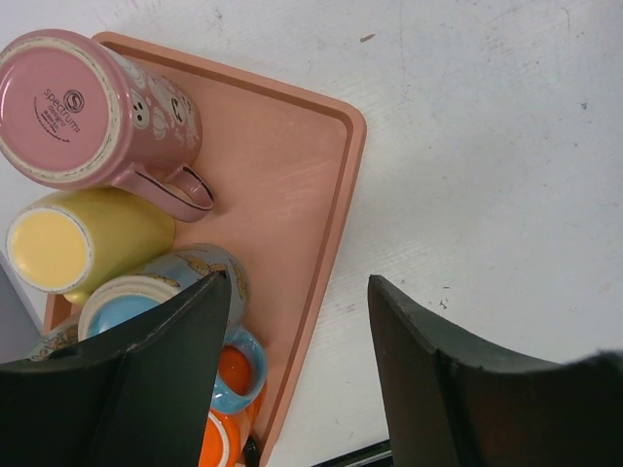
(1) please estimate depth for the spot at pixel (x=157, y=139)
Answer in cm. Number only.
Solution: 23.9
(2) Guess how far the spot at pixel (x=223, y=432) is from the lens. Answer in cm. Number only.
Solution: 26.4
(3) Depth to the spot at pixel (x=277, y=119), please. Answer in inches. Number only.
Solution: 12.3
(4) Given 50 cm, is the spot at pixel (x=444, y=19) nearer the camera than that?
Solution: Yes.
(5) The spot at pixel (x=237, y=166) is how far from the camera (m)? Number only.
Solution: 0.322
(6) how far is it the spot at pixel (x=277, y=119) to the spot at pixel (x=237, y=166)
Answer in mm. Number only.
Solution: 52
